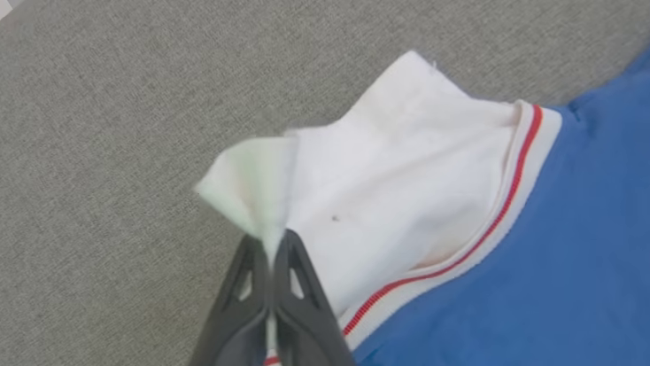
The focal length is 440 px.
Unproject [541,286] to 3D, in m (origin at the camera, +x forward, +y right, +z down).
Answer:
(0.187, 0.087, 0.042)

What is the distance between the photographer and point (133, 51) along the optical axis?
0.687 ft

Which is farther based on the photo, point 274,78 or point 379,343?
point 274,78

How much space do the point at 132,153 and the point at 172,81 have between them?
0.133 ft

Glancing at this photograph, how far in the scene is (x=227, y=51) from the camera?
20.6cm

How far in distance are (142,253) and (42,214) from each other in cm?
5.8

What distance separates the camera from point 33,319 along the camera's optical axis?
186 mm

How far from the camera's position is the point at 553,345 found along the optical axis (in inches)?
7.27

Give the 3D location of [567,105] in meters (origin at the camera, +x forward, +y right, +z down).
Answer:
(0.198, 0.099, -0.032)

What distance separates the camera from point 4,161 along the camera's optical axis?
0.661 ft

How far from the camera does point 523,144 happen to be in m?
0.166

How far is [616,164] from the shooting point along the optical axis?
0.636 feet

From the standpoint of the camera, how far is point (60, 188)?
0.197 m

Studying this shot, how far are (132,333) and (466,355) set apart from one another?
0.146 meters

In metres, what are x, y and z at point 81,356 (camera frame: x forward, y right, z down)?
(0.183, -0.115, 0.082)

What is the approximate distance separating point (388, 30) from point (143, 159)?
127 mm

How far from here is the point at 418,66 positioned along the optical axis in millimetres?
171

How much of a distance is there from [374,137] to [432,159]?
0.070 ft

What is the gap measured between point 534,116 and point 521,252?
5.6 cm

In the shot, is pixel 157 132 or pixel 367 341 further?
pixel 157 132
